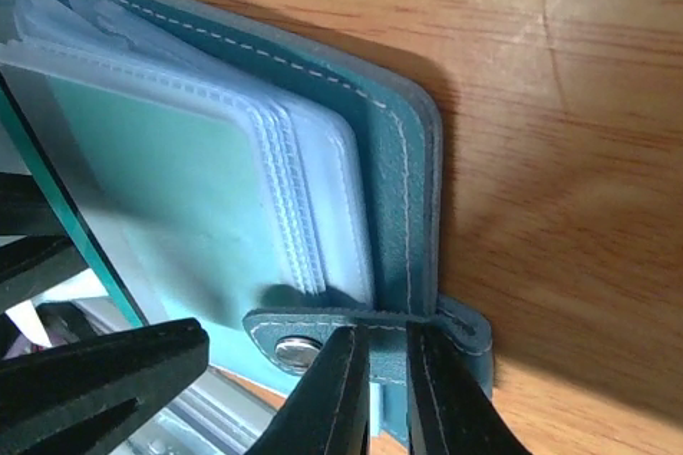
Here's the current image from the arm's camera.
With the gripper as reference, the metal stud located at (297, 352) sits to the left.
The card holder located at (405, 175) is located 4.0 centimetres from the end effector's fingertips.
